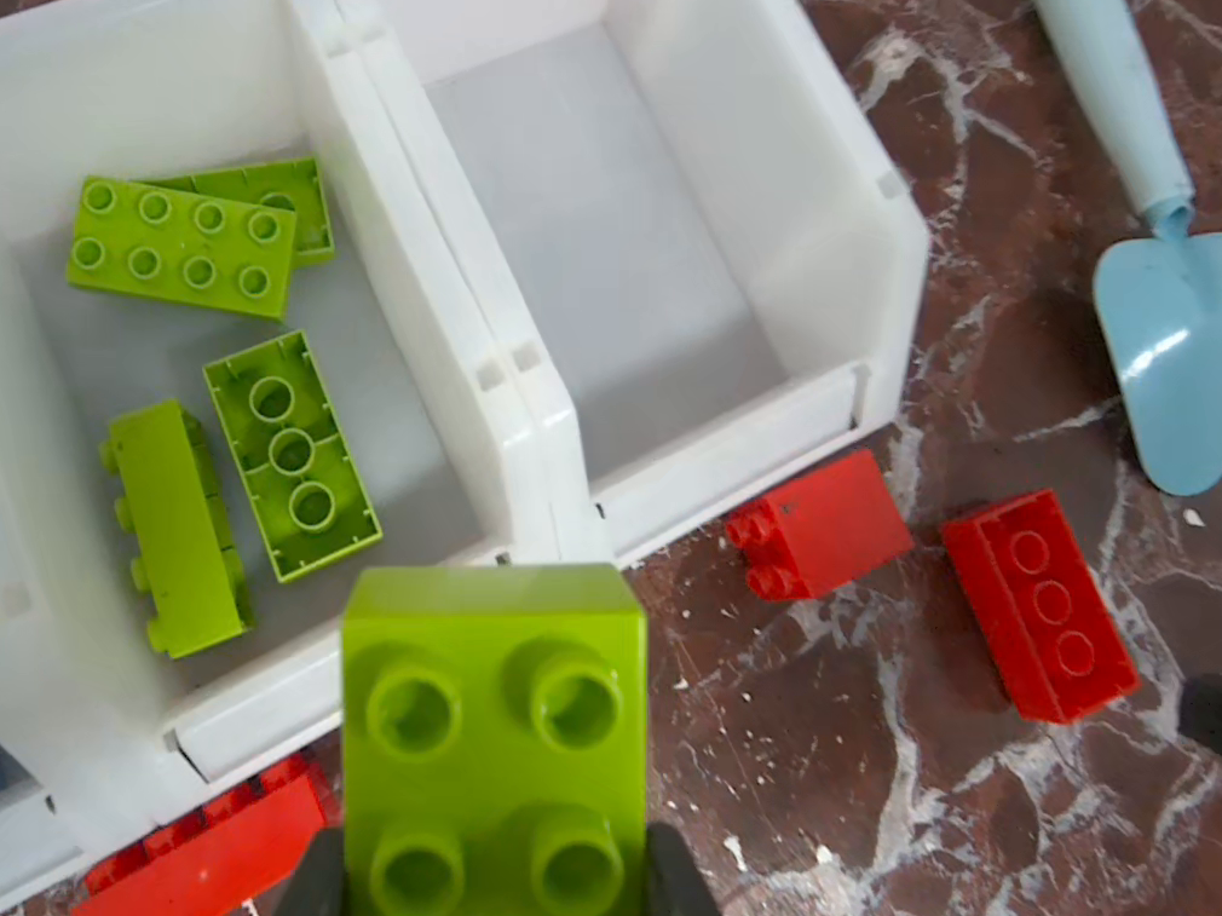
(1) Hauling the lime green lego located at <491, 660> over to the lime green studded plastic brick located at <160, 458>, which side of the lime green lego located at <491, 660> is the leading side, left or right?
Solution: left
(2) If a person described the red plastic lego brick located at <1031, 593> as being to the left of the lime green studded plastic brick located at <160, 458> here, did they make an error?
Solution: yes
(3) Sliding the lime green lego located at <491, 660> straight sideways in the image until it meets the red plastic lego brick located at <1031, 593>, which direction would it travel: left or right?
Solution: right
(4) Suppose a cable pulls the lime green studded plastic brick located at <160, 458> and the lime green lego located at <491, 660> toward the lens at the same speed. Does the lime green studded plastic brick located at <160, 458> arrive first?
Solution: no
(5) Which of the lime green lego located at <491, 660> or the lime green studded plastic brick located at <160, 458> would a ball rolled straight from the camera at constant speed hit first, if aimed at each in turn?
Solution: the lime green lego
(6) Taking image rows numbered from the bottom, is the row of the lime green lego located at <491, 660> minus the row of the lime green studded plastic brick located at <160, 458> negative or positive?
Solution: negative
